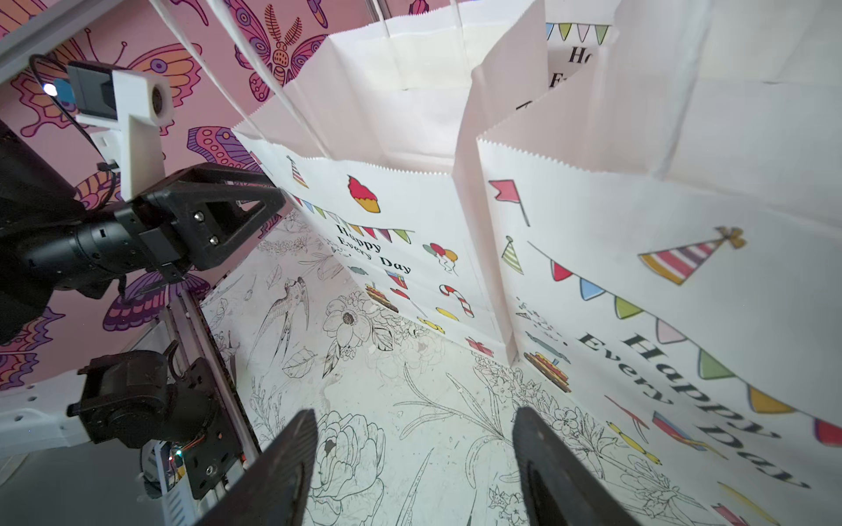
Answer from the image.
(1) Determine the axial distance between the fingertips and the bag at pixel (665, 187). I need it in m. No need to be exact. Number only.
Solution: 0.02
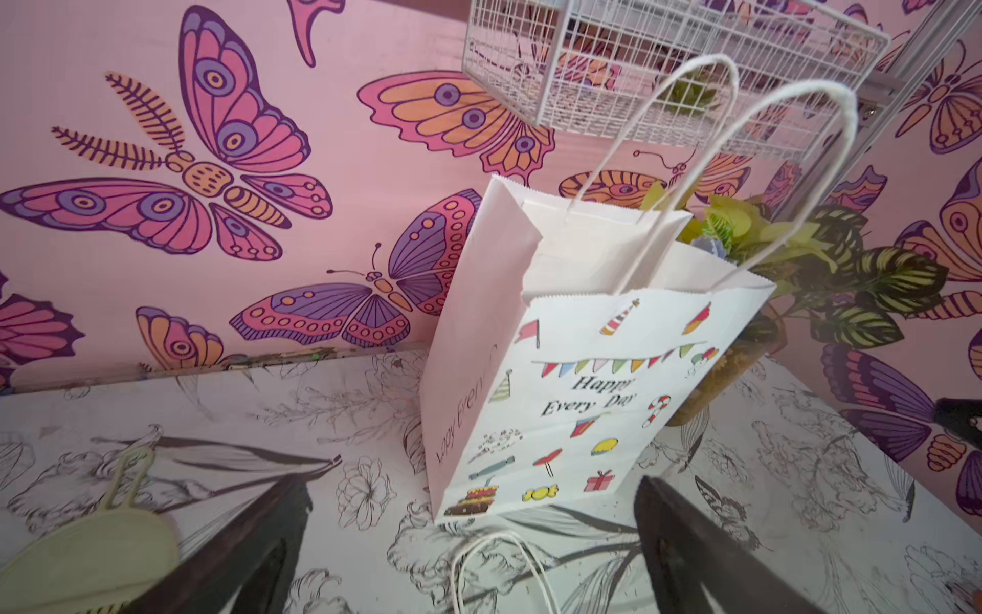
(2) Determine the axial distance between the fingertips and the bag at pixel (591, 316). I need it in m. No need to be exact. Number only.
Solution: 0.11
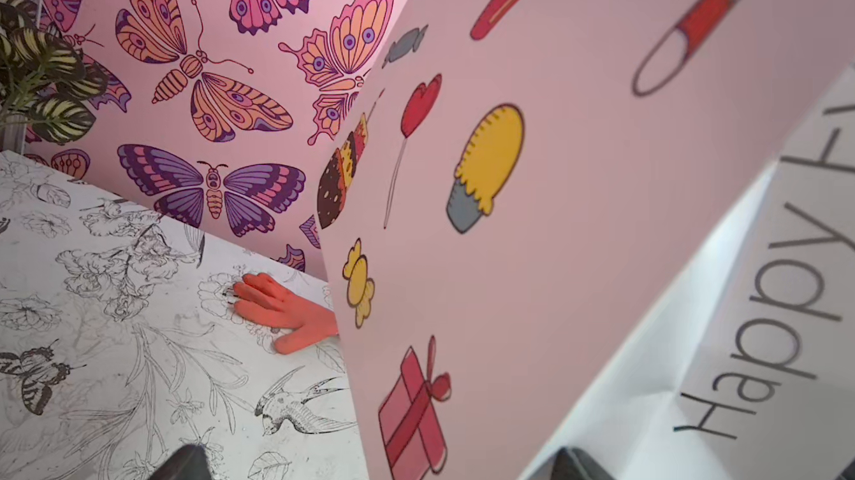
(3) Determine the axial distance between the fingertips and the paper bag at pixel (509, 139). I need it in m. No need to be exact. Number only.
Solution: 0.04
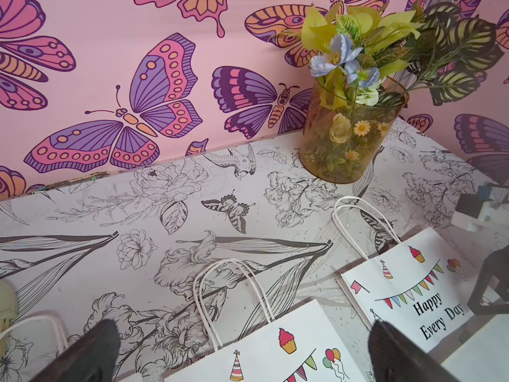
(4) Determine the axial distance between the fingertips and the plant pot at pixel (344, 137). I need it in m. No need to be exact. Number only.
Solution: 0.38
